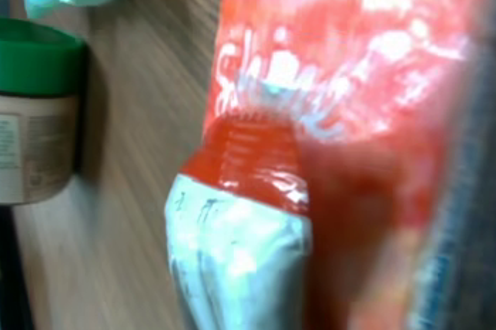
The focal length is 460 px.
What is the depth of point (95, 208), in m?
0.232
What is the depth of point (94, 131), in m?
0.227
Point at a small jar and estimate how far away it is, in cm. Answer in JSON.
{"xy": [6, 60], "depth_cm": 19.8}
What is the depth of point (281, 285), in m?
0.052
